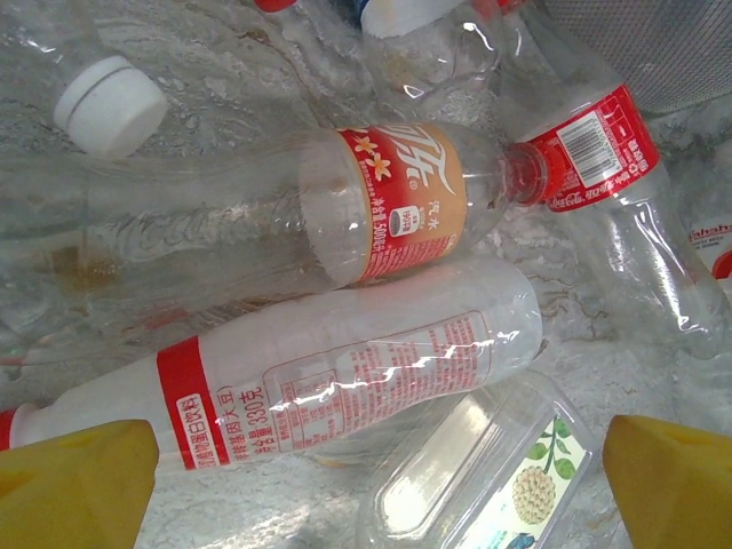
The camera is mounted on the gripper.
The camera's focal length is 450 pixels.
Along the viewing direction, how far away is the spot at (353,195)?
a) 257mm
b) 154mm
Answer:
b
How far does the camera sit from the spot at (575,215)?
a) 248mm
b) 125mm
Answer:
a
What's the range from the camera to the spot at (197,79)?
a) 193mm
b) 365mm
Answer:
a
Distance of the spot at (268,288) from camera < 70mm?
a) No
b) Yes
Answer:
a
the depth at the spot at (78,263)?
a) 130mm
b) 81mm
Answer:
a
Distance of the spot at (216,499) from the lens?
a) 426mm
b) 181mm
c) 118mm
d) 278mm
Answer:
b
